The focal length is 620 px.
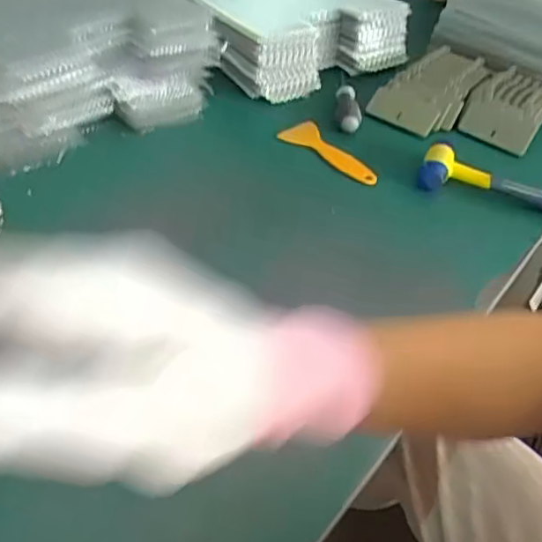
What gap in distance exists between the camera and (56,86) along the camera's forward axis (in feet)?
1.852

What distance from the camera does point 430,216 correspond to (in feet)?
2.333

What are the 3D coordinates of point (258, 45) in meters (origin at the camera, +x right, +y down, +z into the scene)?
(-0.015, -0.266, 0.712)

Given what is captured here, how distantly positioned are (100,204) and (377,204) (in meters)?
0.326

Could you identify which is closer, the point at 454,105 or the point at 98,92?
the point at 98,92

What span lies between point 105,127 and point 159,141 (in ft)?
0.213

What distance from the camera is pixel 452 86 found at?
2.516 ft

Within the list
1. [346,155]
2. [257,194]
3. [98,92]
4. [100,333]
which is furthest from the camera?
[257,194]

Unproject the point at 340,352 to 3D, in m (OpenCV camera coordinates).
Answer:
(0.027, 0.031, 0.239)

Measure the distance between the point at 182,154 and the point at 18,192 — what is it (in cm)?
20.2

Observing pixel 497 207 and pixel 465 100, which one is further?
pixel 465 100

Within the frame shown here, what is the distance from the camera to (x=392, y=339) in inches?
10.38

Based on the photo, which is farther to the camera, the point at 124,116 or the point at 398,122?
the point at 398,122

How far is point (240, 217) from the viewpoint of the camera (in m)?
0.781

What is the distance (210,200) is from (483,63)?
0.424 m

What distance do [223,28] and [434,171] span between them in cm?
30.4

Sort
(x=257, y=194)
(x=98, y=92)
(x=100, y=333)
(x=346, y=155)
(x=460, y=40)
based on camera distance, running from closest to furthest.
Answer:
1. (x=100, y=333)
2. (x=98, y=92)
3. (x=346, y=155)
4. (x=257, y=194)
5. (x=460, y=40)

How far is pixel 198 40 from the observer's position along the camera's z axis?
0.671 m

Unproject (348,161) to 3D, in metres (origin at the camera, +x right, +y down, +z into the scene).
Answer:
(0.086, -0.121, 0.675)

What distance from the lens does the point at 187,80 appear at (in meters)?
0.679

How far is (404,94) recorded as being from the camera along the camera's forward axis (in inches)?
29.51

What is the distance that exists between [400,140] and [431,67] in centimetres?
14.8

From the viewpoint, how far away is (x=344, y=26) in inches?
31.74
